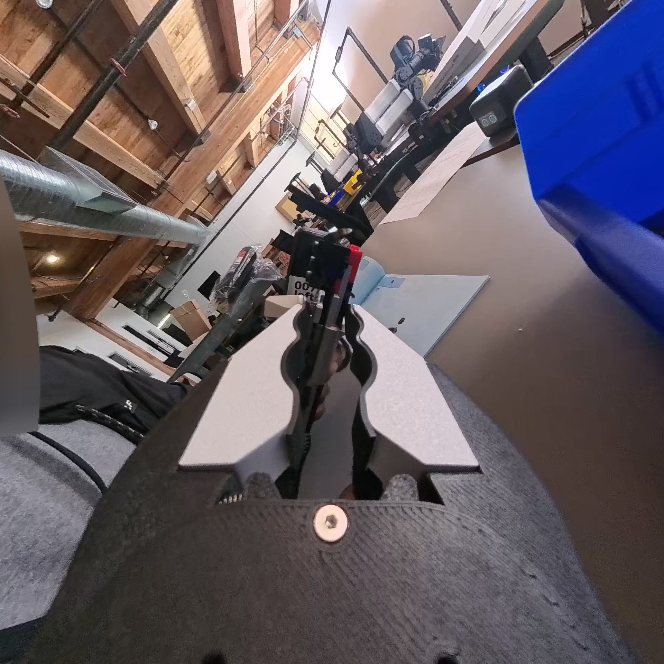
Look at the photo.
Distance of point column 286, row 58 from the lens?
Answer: 497.9 centimeters
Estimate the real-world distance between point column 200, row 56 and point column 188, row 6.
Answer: 72.3 centimeters
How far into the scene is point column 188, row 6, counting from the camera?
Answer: 325.0 centimeters
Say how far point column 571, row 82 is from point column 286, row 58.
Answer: 684.2 centimeters
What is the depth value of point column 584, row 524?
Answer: 10.8 centimeters
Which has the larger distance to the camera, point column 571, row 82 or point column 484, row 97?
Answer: point column 484, row 97
